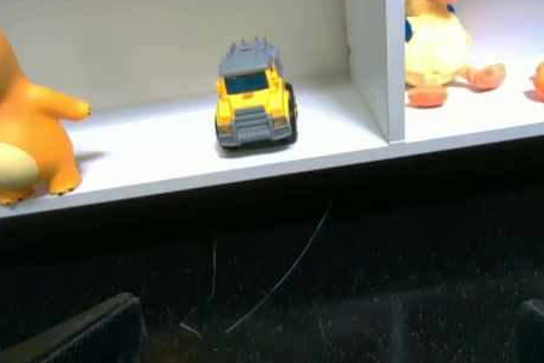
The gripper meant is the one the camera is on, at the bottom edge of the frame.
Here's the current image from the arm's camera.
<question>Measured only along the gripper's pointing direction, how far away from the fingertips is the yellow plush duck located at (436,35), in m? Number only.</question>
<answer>0.31</answer>
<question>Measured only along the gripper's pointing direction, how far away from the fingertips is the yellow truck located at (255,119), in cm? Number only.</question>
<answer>22</answer>
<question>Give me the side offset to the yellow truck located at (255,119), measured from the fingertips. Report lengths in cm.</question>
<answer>5 left</answer>
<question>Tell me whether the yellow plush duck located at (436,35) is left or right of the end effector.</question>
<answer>right</answer>
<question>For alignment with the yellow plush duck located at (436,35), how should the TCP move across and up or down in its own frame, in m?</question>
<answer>0.10 right, 0.06 up</answer>
